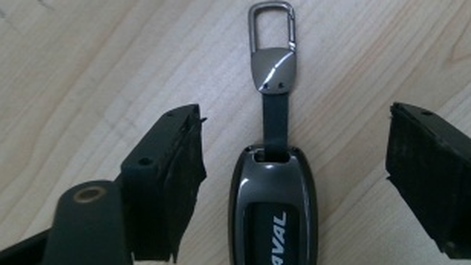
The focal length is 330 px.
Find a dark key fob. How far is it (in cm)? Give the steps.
Pixel: (274, 209)
Endpoints: (230, 219), (315, 219)
Size in pixels = 315 − 230 = 85 px
Real size ≈ 3.9 cm
Depth = focal length × real size / size in pixels = 330 × 3.9 / 85 = 15.1 cm
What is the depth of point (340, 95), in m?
0.156
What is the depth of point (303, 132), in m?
0.160
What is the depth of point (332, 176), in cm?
16.0
